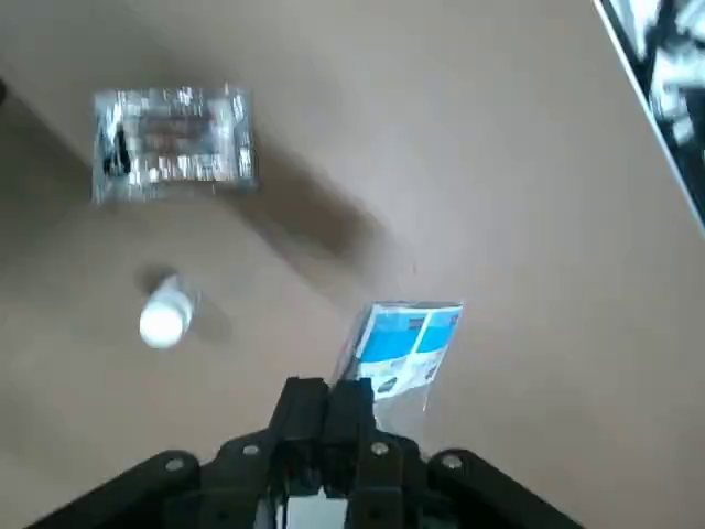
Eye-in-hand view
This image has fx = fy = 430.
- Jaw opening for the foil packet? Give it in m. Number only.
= 0.065
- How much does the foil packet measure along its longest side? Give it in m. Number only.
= 0.111
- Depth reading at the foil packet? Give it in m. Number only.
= 0.303
